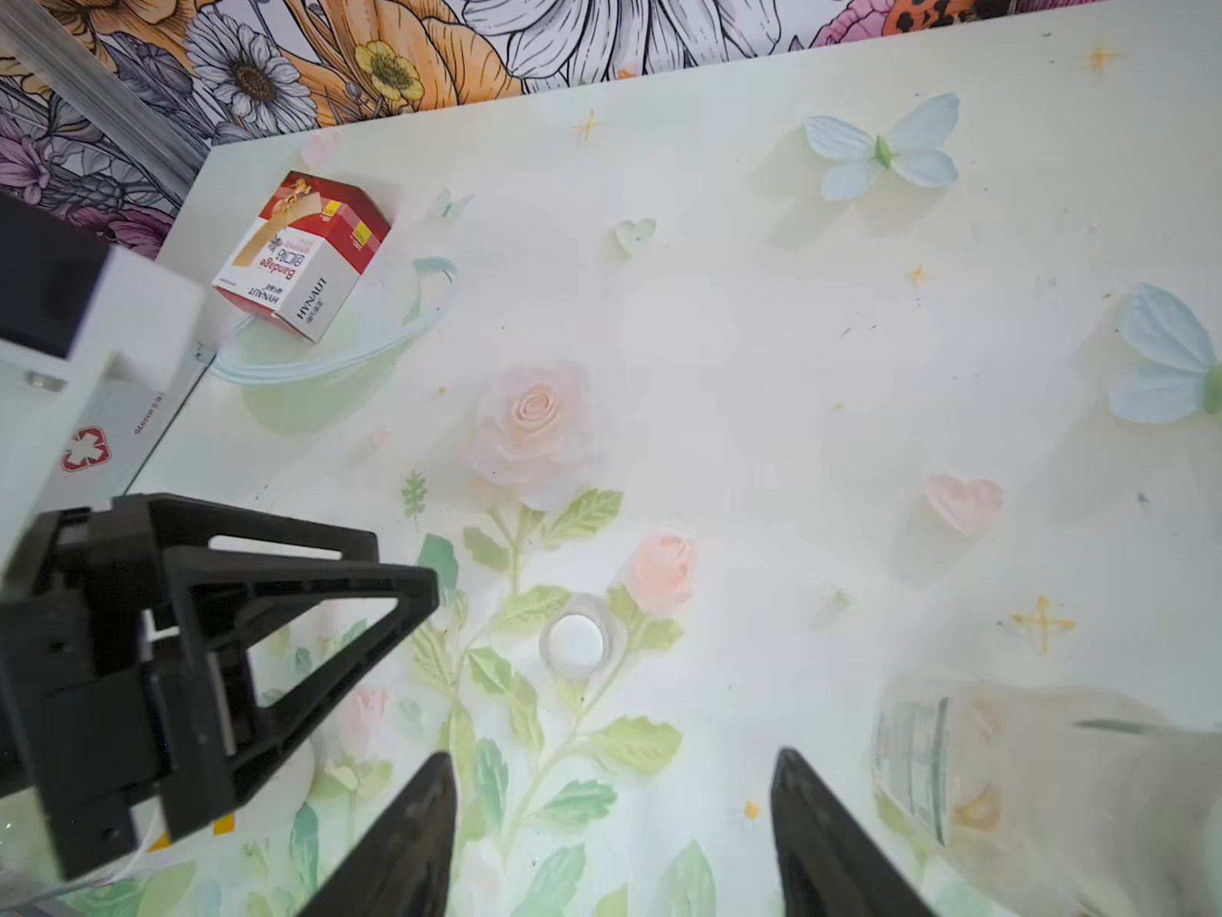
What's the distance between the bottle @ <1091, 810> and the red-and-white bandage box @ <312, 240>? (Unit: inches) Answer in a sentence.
The bottle @ <1091, 810> and the red-and-white bandage box @ <312, 240> are 22.4 in apart.
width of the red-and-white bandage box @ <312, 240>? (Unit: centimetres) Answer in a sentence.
The red-and-white bandage box @ <312, 240> is approximately 10.8 cm in width.
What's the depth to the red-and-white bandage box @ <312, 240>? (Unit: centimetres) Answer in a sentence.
The red-and-white bandage box @ <312, 240> has a depth from the camera of 45.4 cm.
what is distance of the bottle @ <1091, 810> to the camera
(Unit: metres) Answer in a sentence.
The estimated depth of the bottle @ <1091, 810> from the camera is 0.107 m.
